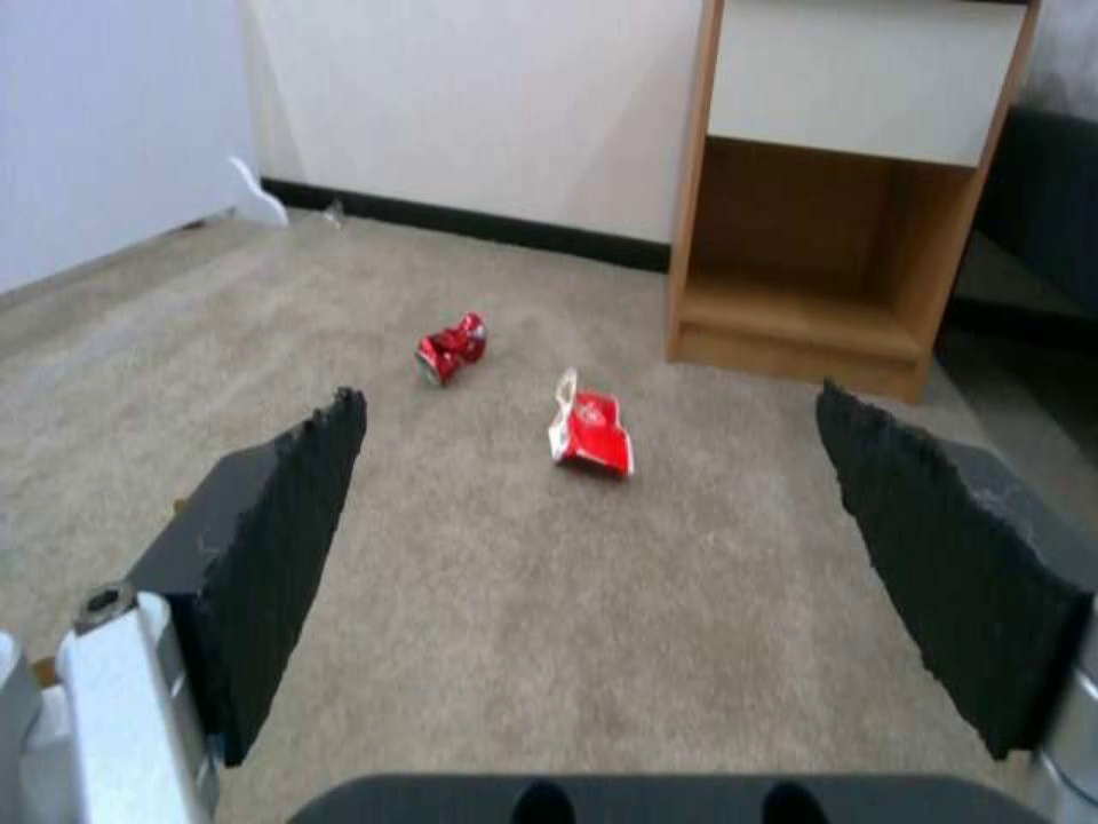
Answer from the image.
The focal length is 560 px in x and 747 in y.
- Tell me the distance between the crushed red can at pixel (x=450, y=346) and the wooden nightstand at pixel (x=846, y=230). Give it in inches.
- Somewhere around 31.6 inches.
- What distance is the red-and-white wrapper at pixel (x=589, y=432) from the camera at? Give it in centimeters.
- Somewhere near 69.6 centimeters.
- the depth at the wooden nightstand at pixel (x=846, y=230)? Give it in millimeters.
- Its depth is about 1089 millimeters.
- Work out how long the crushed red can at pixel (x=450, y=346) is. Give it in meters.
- Roughly 0.116 meters at its longest.
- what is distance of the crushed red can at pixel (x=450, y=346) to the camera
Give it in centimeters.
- Maybe 83.2 centimeters.
